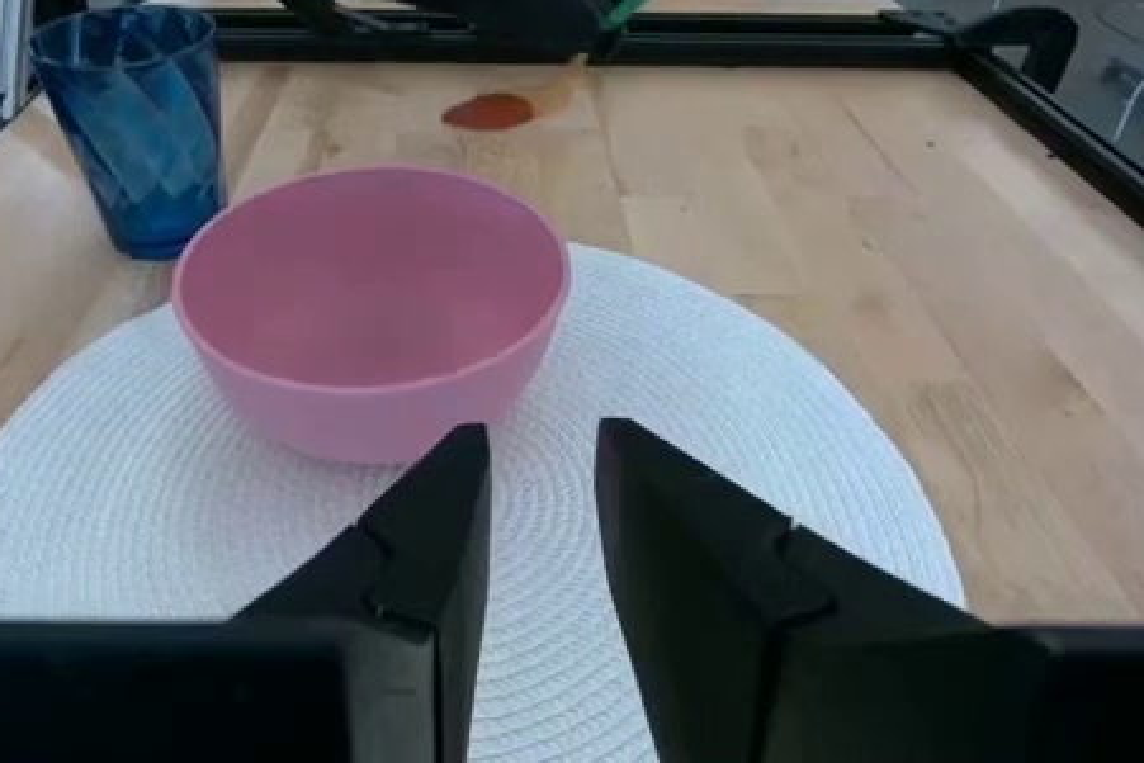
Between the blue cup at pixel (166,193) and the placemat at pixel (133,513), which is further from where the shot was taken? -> blue cup
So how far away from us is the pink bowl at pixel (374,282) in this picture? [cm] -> 38.8
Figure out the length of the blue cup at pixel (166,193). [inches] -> 5.2
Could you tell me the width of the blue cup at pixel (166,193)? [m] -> 0.071
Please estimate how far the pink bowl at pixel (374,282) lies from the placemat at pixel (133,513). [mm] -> 146
